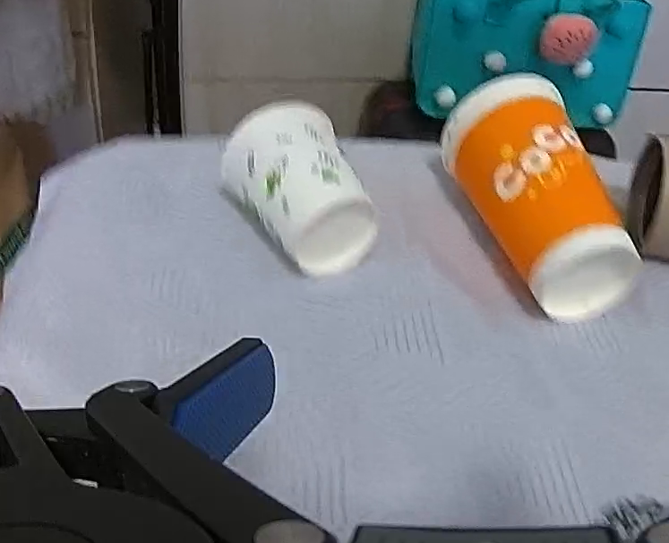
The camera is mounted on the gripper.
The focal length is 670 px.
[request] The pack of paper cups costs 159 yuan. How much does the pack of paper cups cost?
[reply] The pack of paper cups costs 159 yuan.
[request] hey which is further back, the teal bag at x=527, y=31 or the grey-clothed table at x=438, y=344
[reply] The teal bag.
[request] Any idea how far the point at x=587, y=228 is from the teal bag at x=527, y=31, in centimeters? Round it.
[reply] 53cm.
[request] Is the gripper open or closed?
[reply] It looks open
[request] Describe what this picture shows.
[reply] A black gripper with a blue pad reaches over a pale cloth-covered table where paper cups lie on their sides, with a teal item behind them.
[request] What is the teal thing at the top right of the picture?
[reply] A teal bag with pompoms
